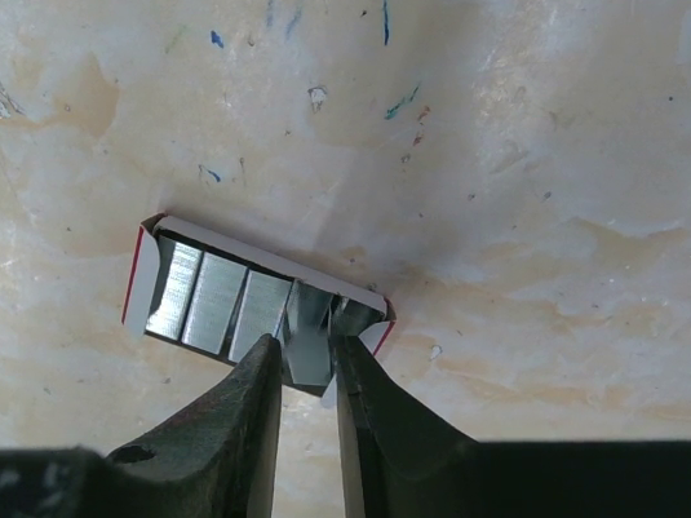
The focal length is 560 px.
> Which one is more in the foreground, the point at <332, 330> or the point at <268, 370>?
the point at <268, 370>
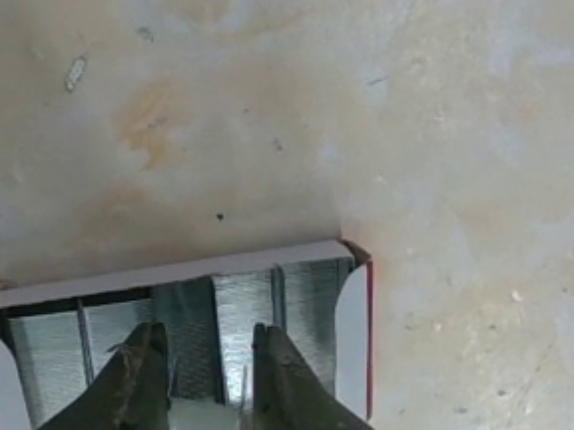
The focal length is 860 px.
> Which one is more in the foreground, the point at <116, 122> or the point at <503, 309>?
the point at <116, 122>
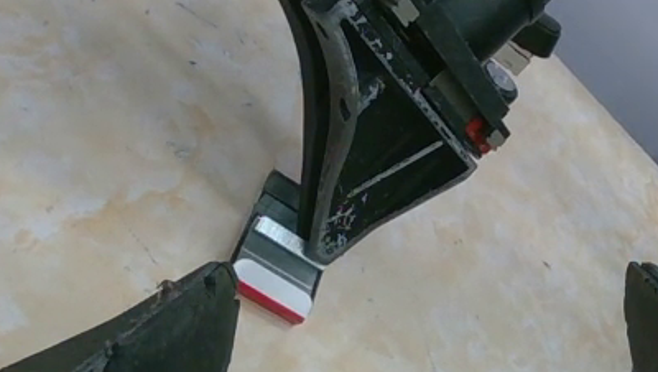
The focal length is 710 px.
> Which one is more in the foreground, the point at <48, 223> or the point at <92, 38>?
the point at <48, 223>
